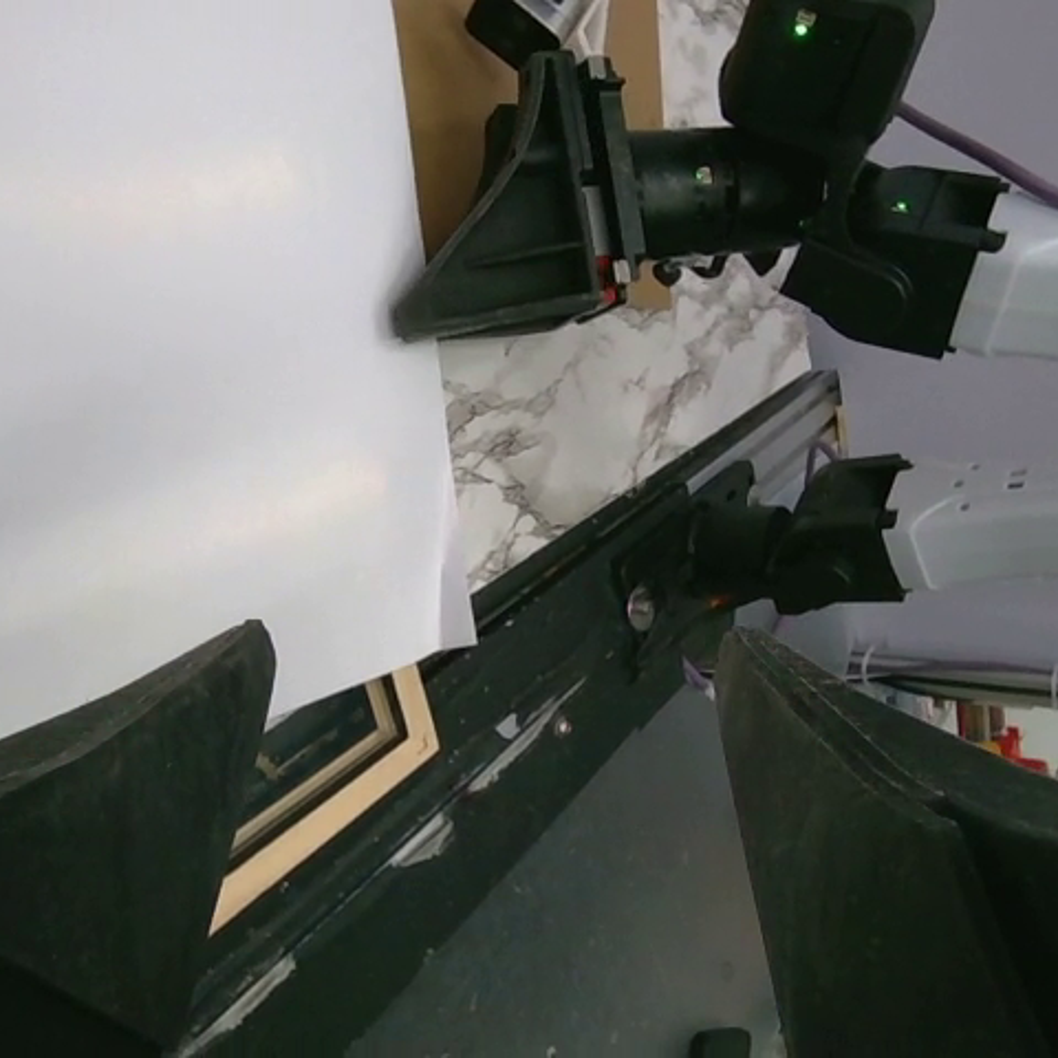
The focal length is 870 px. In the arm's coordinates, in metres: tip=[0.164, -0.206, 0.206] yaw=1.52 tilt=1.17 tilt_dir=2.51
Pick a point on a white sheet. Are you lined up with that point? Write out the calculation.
White sheet: pixel (128, 424)
Going straight down, the gripper lands at: (29, 605)
Offset right in the image ~ 0.031 m
Offset up in the image ~ 0.060 m
Image right, in the arm's axes = (cos(yaw), sin(yaw)) = (cos(1.52), sin(1.52)) = (0.051, 0.999)
Image up, in the arm's axes = (-sin(yaw), cos(yaw)) = (-0.999, 0.051)
Move = offset right * image right + offset up * image up = 0.031 * (0.051, 0.999) + 0.060 * (-0.999, 0.051) = (-0.058, 0.034) m
Goal = tip + move = (0.164, -0.206) + (-0.058, 0.034) = (0.106, -0.172) m
Length of the move = sqrt((-0.058)**2 + 0.034**2) = 0.067 m
Lined up (within 0.02 m)? 0.067 >= 0.02, so no
